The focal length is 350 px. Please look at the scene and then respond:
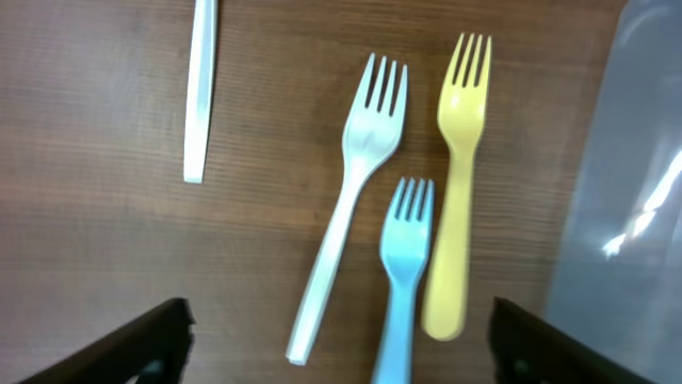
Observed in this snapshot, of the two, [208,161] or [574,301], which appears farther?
[574,301]

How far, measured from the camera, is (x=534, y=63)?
0.612 feet

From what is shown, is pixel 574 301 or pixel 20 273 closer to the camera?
pixel 20 273

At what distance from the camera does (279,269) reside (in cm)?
18.3

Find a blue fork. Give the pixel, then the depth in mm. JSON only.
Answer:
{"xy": [403, 251], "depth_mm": 185}

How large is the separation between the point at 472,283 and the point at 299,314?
0.10 metres

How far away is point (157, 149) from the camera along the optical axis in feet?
0.56

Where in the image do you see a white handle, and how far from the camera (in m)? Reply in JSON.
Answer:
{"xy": [199, 91], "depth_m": 0.169}

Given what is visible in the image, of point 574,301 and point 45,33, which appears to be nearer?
point 45,33

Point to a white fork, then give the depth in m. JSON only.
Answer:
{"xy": [352, 197], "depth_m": 0.181}

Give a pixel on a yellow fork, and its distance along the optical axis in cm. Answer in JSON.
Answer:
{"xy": [456, 182], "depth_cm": 18.2}

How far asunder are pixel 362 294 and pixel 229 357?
0.08m

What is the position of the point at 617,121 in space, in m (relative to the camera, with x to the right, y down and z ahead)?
(0.157, -0.041, 0.194)

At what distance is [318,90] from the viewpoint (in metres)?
0.18

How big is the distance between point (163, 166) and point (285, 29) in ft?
0.30

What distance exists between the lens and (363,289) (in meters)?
0.19

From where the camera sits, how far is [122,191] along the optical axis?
170mm

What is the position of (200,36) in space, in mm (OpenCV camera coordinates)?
(-68, -75, 166)

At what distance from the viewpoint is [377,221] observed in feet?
0.61

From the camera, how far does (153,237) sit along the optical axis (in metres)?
0.17

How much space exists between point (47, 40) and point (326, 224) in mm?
158
